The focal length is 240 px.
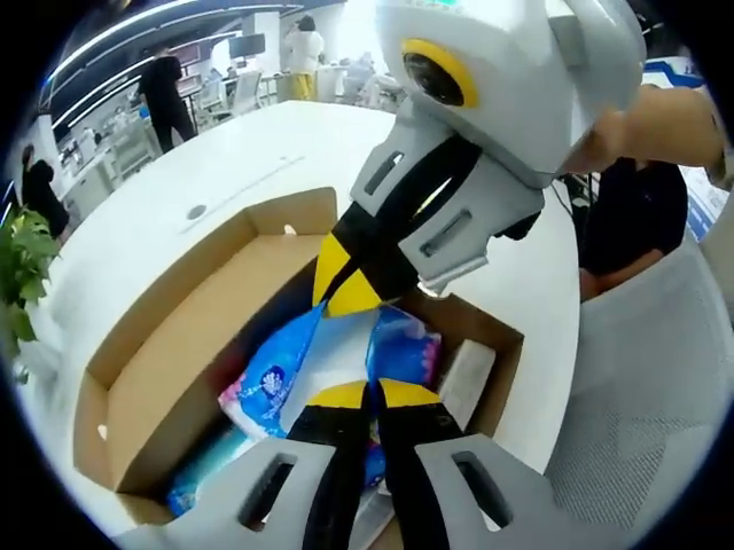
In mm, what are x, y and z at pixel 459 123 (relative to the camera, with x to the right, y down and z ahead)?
(30, -55, 72)

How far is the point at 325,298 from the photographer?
0.139 m

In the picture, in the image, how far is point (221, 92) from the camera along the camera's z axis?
2798 mm

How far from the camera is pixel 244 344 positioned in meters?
0.131

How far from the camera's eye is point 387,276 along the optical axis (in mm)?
111

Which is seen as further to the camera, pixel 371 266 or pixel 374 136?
pixel 374 136

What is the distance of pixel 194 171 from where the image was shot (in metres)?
0.429

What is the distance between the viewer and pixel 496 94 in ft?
0.145

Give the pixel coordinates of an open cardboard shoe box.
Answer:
(172, 355)

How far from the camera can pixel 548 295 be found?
270 millimetres

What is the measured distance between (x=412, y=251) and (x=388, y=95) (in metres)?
3.997

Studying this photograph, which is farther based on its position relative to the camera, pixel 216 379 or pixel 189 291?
pixel 189 291

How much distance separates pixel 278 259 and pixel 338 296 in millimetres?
88

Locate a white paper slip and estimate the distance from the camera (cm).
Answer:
(465,384), 13.9 cm

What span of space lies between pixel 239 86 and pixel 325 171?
220.9 cm

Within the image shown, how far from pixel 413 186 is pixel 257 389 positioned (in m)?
0.136

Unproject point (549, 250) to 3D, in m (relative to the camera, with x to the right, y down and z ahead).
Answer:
(0.292, -0.038, 0.328)

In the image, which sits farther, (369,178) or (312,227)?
(312,227)

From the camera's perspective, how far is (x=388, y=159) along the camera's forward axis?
0.360 feet

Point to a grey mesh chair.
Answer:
[642, 389]
